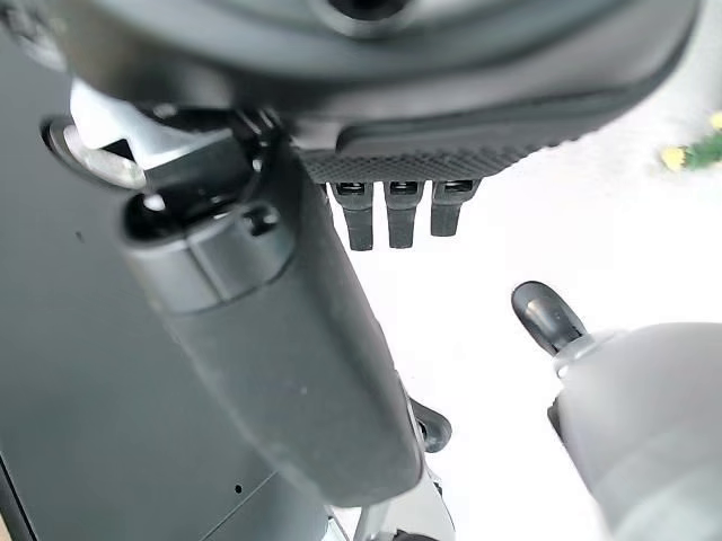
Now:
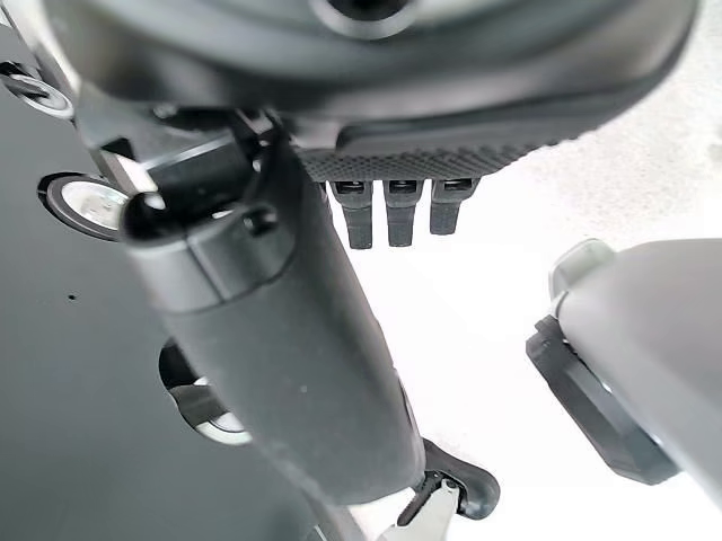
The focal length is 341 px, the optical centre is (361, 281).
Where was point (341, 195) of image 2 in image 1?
on the gripper
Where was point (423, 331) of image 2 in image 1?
[407, 295]
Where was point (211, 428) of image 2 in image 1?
hidden
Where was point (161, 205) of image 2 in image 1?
on the gripper
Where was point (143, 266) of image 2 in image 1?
on the gripper
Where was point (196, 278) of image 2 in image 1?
on the gripper
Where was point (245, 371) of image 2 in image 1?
on the gripper
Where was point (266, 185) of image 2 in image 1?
on the gripper
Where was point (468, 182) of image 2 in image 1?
on the gripper
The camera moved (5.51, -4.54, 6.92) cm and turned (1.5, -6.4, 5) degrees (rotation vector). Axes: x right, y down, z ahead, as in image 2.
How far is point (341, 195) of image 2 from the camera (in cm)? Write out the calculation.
Match in image 1: it moves with the camera, so can't triangulate
Depth by eye ≈ 12.8 cm
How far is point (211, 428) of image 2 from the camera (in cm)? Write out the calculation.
Match in image 1: hidden, so can't triangulate
Depth by eye ≈ 52.1 cm
